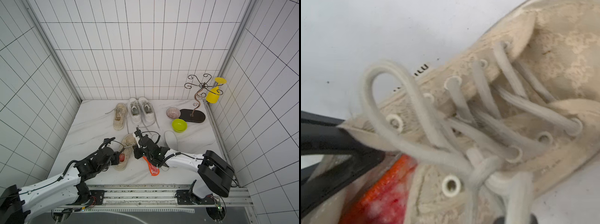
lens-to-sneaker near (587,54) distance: 15.8 cm
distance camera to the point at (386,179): 17.6 cm
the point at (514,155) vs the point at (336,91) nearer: the point at (514,155)
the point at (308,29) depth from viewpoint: 38.3 cm
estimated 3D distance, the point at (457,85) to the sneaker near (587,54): 7.3 cm
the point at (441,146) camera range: 13.2 cm
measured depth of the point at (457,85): 15.2 cm
